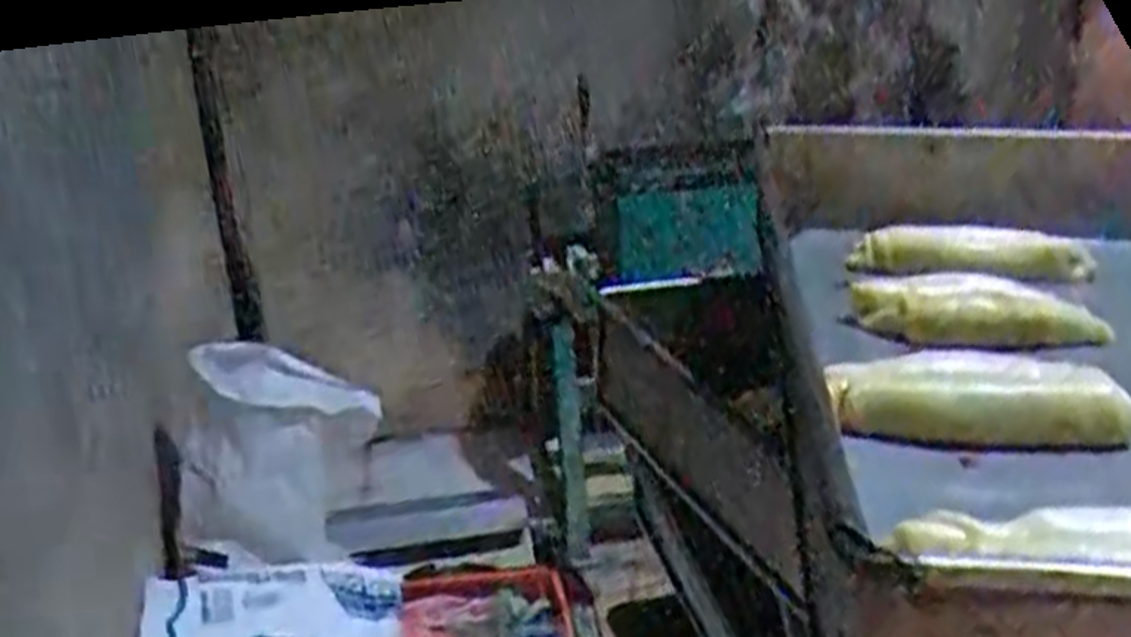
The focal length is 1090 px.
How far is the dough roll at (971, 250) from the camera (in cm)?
54.6
